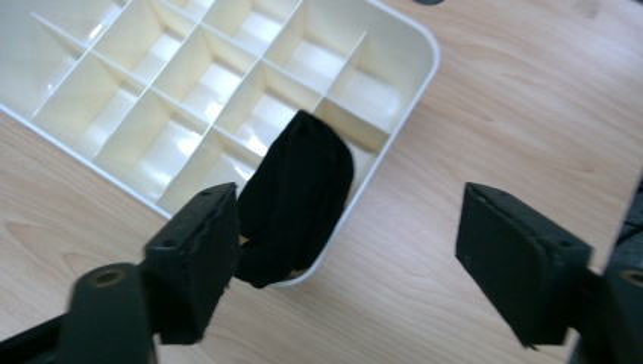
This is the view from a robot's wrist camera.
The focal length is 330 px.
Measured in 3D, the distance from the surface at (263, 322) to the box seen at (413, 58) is 23.5 cm.
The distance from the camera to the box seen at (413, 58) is 24.6 cm.
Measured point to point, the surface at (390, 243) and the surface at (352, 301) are 5.6 cm apart.
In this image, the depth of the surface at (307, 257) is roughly 20.1 cm.
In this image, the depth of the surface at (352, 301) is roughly 26.4 cm.
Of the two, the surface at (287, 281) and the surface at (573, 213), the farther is the surface at (573, 213).
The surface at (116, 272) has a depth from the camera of 6.5 cm.
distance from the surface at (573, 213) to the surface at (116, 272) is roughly 33.4 cm
